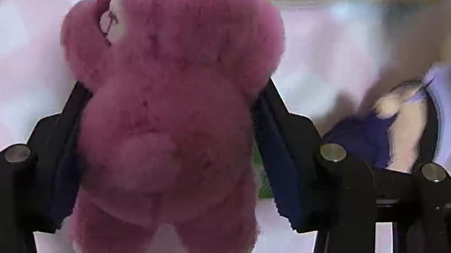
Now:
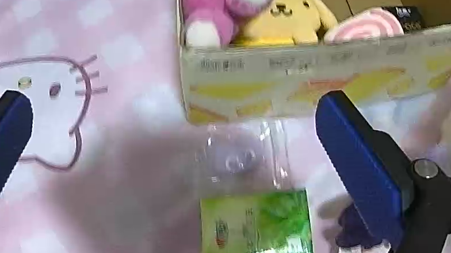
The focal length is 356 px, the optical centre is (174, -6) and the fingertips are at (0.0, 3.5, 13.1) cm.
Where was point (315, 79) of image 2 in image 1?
out of view
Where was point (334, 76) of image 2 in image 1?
out of view
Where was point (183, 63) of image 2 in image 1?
out of view
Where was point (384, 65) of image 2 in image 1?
out of view
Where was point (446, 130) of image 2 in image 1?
[449, 49]
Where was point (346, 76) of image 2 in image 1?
out of view
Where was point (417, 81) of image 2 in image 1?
out of view
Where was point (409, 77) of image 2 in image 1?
out of view
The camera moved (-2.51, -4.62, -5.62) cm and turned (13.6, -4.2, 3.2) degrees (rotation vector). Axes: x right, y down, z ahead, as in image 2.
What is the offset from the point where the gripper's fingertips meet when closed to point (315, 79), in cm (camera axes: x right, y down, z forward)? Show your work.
In image 1: out of view, so can't triangulate
Depth ≈ 22.0 cm
Right of the camera ≈ 9.4 cm
Down from the camera ≈ 5.7 cm
From the fingertips = (right, down, depth) − fingertips = (9.4, 5.7, 22.0) − (0.0, 3.5, 13.1) = (9.4, 2.2, 8.9) cm
Would the fingertips close on that exact spot? no
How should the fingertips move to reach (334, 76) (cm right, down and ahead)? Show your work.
In image 1: out of view, so can't triangulate
Depth ≈ 21.7 cm
Right of the camera ≈ 10.7 cm
Down from the camera ≈ 5.5 cm
From the fingertips = (right, down, depth) − fingertips = (10.7, 5.5, 21.7) − (0.0, 3.5, 13.1) = (10.7, 2.0, 8.6) cm
Would the fingertips close on that exact spot? no
